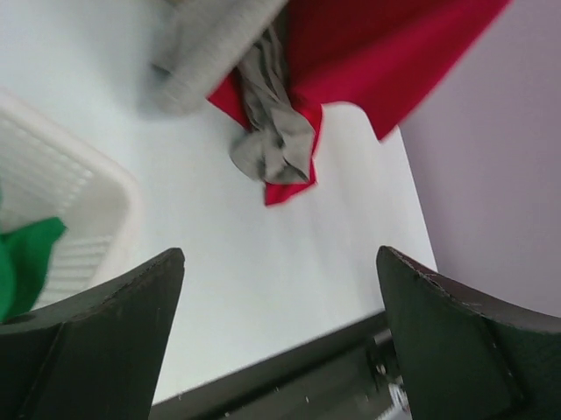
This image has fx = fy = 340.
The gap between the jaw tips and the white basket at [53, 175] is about 9.4 inches.
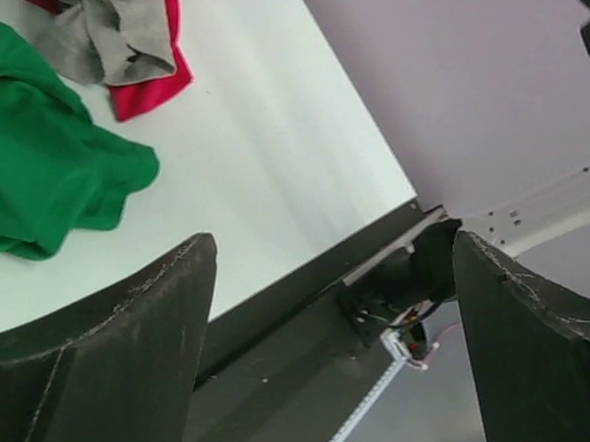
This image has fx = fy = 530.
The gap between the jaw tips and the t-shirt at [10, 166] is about 11.2 inches.
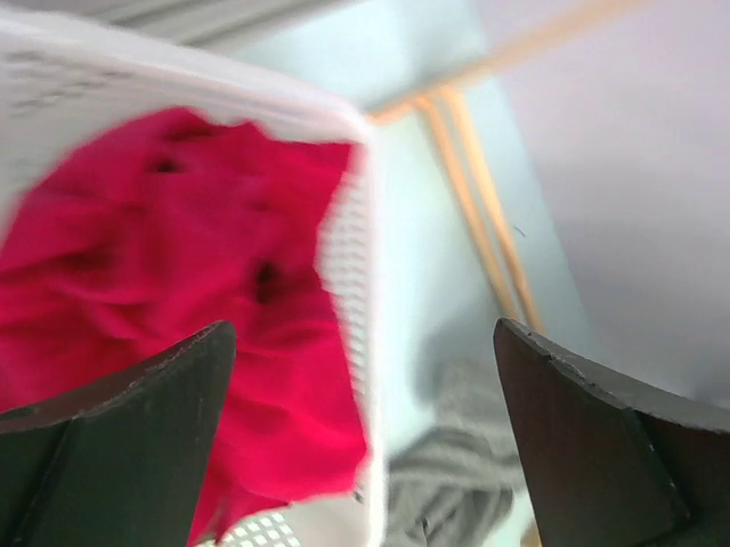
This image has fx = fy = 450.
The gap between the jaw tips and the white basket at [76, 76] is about 9.0 inches.
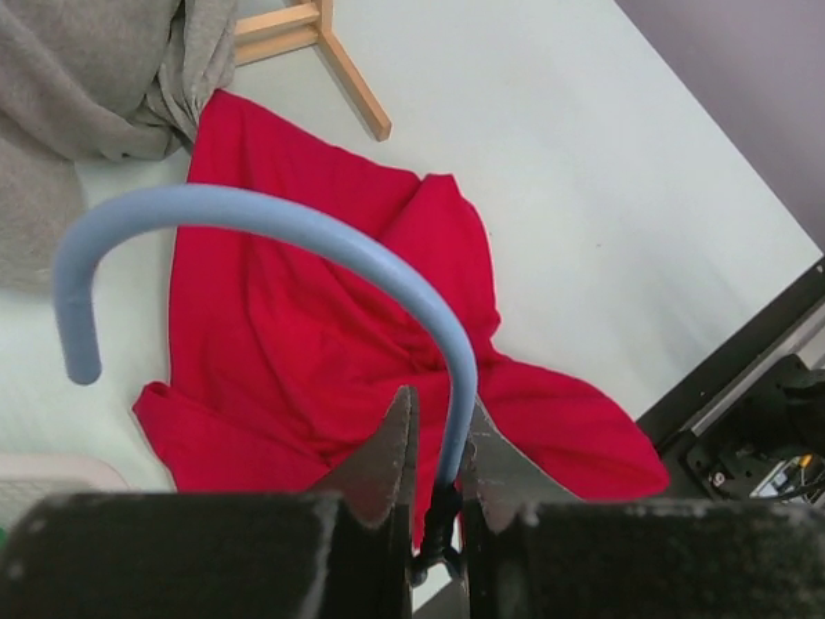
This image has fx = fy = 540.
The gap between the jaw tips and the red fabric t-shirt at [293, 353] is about 13.1 inches.
